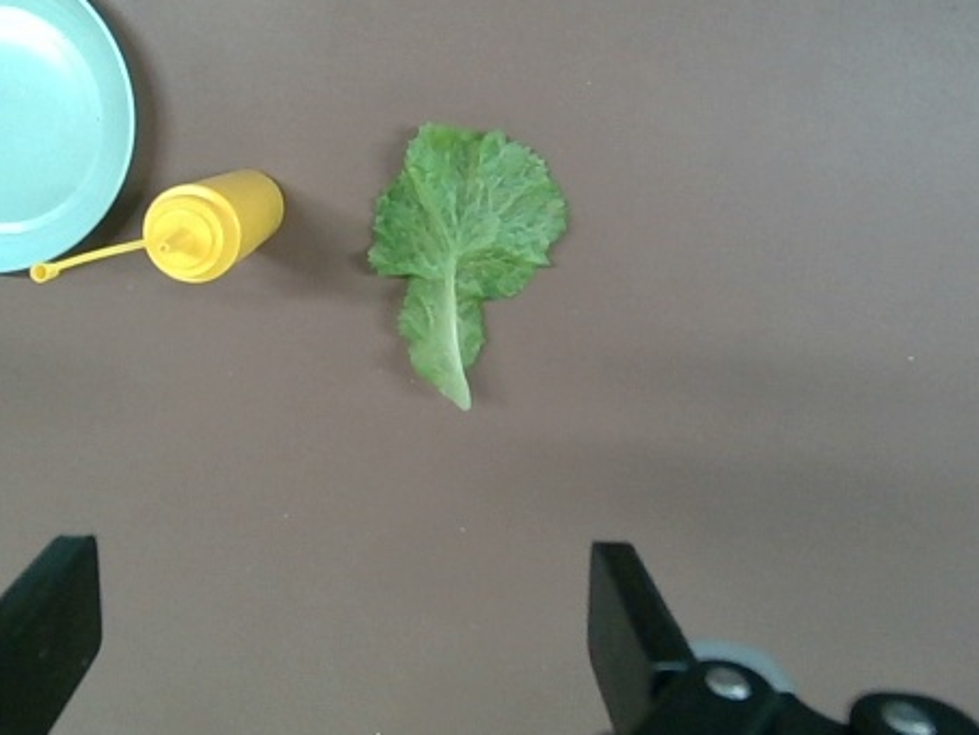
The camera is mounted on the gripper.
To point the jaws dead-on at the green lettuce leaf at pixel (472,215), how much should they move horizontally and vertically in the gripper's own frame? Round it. 5 cm right; 4 cm up.
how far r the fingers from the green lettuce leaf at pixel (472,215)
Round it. 37 cm.
